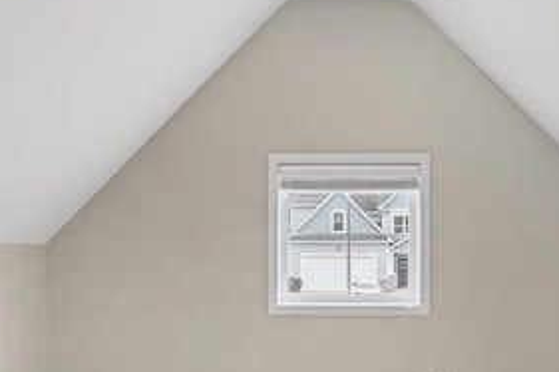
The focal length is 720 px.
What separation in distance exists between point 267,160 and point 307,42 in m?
0.76

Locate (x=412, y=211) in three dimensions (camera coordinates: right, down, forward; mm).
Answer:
(823, 164, 4376)

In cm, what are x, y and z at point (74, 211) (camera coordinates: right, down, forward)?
(-124, 17, 443)

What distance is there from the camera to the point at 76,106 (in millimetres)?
3331

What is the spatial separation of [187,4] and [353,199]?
1667 mm

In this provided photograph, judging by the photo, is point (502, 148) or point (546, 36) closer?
point (546, 36)

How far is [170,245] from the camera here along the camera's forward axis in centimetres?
441

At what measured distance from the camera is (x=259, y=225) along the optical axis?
173 inches

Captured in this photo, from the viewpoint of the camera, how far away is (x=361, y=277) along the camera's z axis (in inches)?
177

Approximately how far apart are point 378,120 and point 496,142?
2.37 feet

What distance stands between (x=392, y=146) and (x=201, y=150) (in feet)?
3.83

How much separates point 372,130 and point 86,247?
6.23 ft

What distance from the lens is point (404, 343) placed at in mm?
4243

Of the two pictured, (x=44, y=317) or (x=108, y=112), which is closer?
(x=108, y=112)

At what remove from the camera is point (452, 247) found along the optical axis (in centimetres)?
427

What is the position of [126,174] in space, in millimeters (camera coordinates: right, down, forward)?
(-933, -62, 4478)

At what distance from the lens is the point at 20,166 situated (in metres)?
3.34

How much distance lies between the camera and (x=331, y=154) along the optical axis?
439cm

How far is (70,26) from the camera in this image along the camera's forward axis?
109 inches

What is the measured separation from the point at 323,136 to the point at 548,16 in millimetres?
1604
